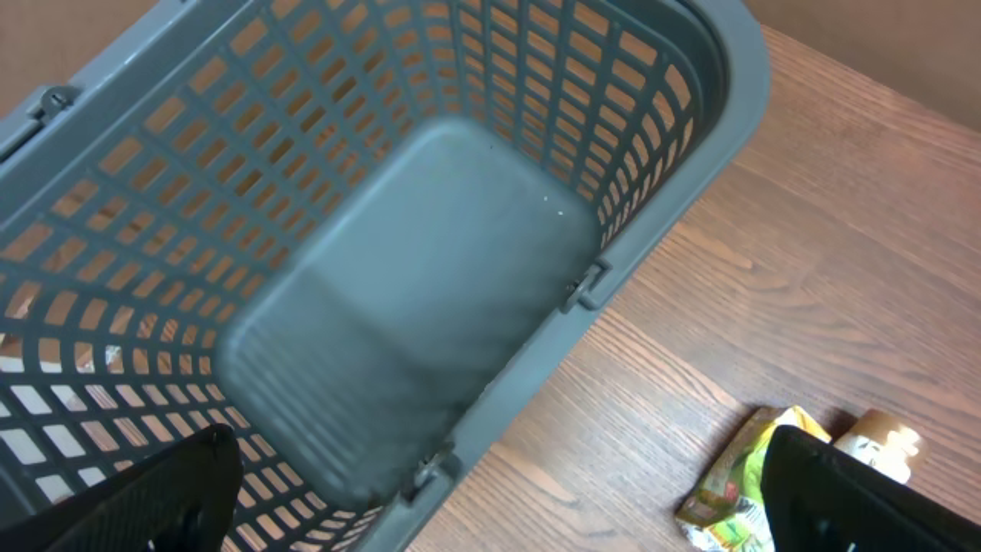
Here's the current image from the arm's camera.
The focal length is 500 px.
How far should you strafe to line up with the green pouch near x=742, y=479?
right: 20.0 cm
What is the projected distance from the fingertips to the green pouch near x=742, y=479 along the approach direction?
21.3 cm
From the hand camera, give the green pouch near x=742, y=479's vertical offset from the gripper centerline.
down: 24.5 cm
